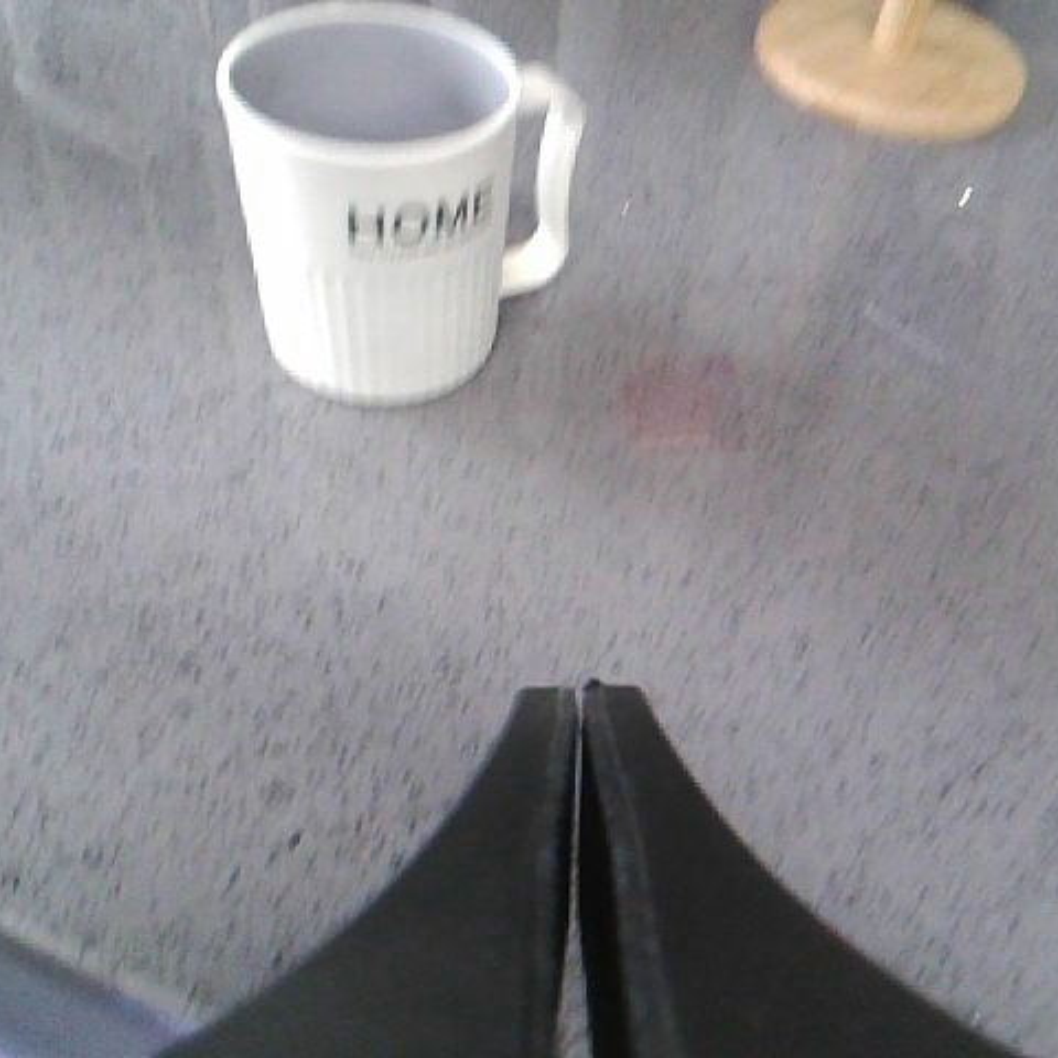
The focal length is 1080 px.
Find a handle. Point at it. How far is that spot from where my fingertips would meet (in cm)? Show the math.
Where the fingertips would meet: at (596, 799), depth ≈ 11.7 cm
Handle: at (530, 263), depth ≈ 35.0 cm
Ahead = object depth - fingertip depth = 35.0 - 11.7 = 23.3 cm
Right of the fingertips ≈ -2.0 cm
Down from the fingertips ≈ -11.0 cm
Straight-line distance = √(ahead² + right² + down²) = √(23.3² + (-2.0)² + (-11.0)²) = 25.8 cm
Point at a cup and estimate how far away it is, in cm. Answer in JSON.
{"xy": [369, 111], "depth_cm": 32.2}
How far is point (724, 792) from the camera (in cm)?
25.0
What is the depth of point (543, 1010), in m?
0.068
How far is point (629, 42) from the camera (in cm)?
46.9
